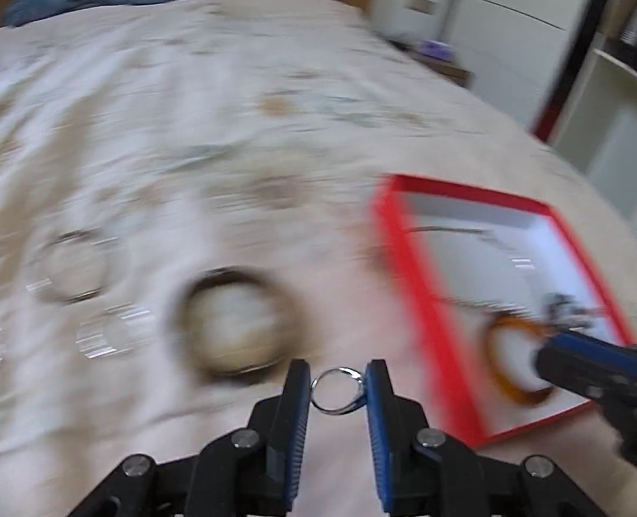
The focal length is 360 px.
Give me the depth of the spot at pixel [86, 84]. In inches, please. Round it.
17 inches.
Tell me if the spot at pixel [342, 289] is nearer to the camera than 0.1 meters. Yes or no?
no
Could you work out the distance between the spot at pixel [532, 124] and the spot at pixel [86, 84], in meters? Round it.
About 1.58 meters apart.
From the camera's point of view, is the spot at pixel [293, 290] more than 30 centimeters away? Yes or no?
no
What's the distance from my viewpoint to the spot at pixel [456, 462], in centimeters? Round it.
The spot at pixel [456, 462] sits about 6 centimeters away.
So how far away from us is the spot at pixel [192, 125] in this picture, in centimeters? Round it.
It's about 38 centimeters away.
